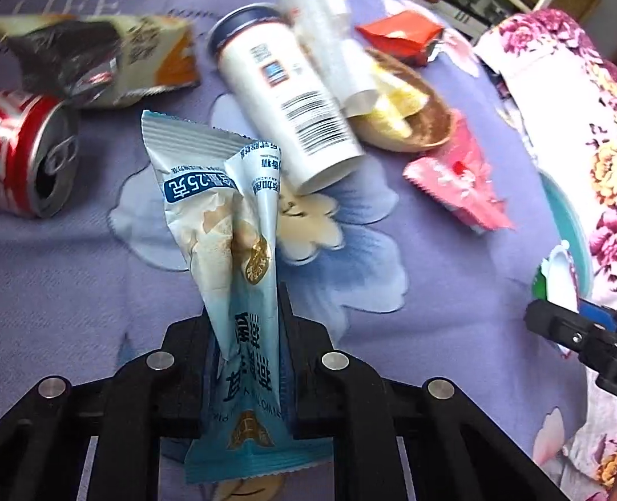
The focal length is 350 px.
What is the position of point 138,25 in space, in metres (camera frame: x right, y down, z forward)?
(-0.072, -0.100, 0.118)

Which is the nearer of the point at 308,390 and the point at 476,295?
the point at 308,390

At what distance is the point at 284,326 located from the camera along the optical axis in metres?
0.094

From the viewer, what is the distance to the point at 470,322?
0.707 ft

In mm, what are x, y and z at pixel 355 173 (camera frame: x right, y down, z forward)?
(31, -48, 221)

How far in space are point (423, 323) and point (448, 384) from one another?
5.07 inches

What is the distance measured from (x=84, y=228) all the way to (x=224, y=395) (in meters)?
0.106

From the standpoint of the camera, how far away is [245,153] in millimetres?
104

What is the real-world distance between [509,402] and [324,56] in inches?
10.00

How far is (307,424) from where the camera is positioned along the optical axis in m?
0.068

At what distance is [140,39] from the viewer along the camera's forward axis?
121 mm

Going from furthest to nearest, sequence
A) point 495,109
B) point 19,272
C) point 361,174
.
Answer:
1. point 495,109
2. point 361,174
3. point 19,272

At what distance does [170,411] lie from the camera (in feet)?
0.211

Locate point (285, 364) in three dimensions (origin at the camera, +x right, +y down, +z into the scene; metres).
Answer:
(-0.005, 0.029, 0.085)

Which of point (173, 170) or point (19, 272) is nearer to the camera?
point (173, 170)

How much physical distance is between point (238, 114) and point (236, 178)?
117mm

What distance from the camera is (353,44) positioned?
147mm

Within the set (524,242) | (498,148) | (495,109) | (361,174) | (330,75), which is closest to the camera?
(330,75)

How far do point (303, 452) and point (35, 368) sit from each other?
114 mm

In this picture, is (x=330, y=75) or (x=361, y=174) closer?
(x=330, y=75)

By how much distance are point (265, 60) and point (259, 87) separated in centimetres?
1.6

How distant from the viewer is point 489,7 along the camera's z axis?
1197 millimetres

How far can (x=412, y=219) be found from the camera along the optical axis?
22.7cm
